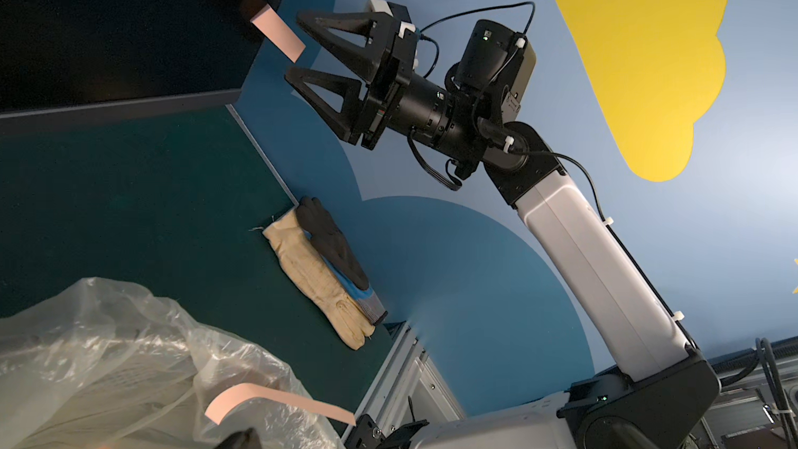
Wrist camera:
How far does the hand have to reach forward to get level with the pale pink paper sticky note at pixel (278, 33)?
Around 28.2 centimetres forward.
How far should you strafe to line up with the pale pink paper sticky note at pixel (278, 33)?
For the pale pink paper sticky note at pixel (278, 33): 13.5 centimetres to the left.
